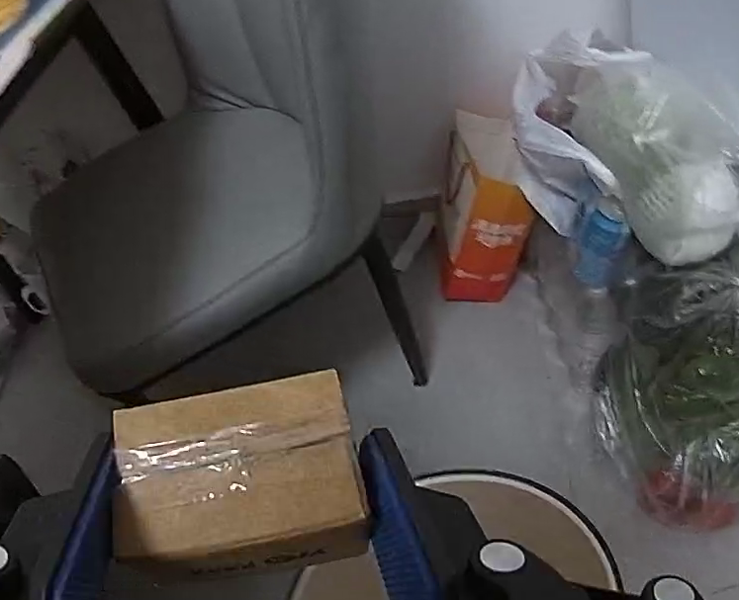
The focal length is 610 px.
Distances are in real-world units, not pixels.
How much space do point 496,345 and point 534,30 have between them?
53.6cm

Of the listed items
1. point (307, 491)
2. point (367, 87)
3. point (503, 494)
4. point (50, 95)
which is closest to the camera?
point (307, 491)

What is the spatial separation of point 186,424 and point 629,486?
33.22 inches

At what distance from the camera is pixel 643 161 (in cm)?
65.8

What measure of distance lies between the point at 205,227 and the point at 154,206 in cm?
10.1

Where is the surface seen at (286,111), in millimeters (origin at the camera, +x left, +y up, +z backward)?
(110, 264, -816)

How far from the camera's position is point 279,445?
108mm

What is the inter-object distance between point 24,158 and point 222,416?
1.163 metres

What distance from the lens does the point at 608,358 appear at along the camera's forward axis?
82.2 centimetres

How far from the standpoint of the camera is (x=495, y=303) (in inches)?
43.00

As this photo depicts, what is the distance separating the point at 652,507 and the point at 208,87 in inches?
34.90

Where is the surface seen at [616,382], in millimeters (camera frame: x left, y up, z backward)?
(-346, -111, -788)

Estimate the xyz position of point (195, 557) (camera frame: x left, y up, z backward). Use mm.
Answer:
(29, -46, -98)

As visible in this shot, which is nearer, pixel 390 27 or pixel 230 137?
pixel 230 137

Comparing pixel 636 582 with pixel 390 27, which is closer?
pixel 636 582

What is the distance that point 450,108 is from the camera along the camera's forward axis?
103.3cm

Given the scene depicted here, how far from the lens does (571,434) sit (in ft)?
2.970

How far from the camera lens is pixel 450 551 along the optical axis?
0.084 meters

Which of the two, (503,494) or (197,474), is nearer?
(197,474)

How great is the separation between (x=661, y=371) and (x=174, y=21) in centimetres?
82.9

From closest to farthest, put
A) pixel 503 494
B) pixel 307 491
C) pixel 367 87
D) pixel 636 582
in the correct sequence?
pixel 307 491
pixel 503 494
pixel 367 87
pixel 636 582

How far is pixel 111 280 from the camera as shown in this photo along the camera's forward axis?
0.651m

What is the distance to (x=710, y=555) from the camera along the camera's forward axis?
2.377ft
